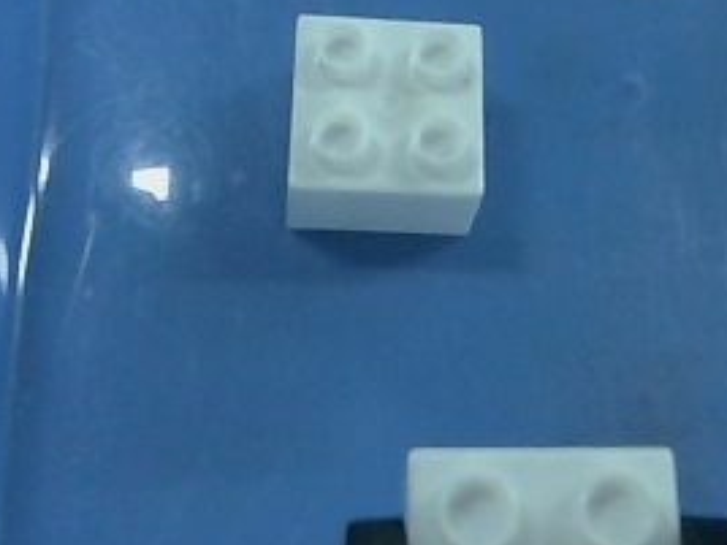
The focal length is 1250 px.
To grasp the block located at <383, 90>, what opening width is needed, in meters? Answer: 0.031 meters
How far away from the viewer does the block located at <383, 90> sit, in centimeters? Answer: Somewhere near 20.8 centimeters.
